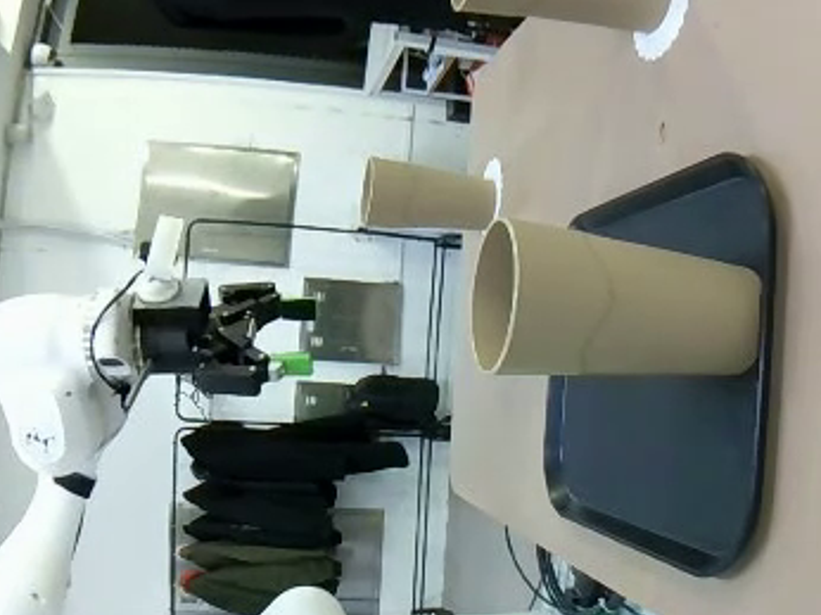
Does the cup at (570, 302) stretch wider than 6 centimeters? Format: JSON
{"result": true}

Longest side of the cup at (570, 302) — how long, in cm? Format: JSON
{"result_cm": 16.8}

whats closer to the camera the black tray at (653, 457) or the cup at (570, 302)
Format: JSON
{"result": "cup"}

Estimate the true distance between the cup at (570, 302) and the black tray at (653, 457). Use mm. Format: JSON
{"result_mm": 214}

